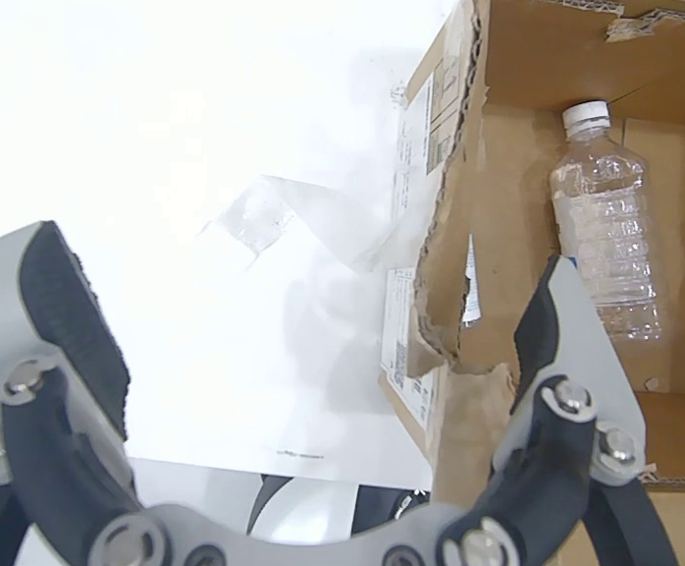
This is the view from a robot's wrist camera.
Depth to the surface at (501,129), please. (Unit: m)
0.375
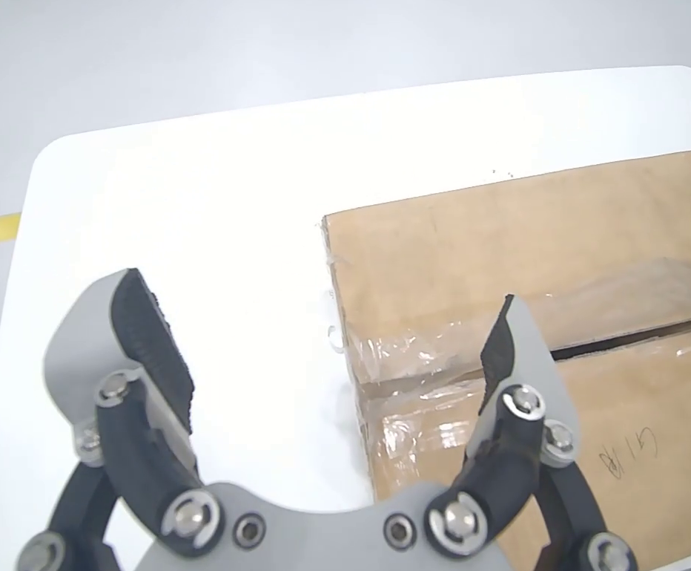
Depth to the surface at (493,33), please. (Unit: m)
1.360
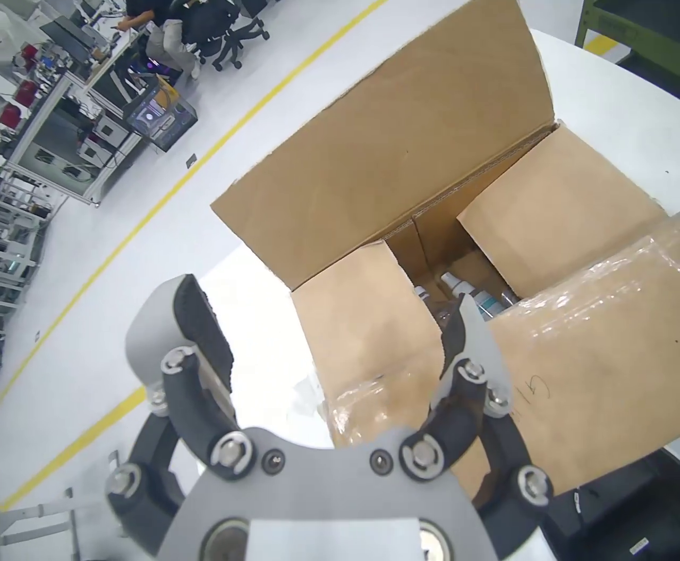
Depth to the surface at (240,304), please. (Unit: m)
0.540
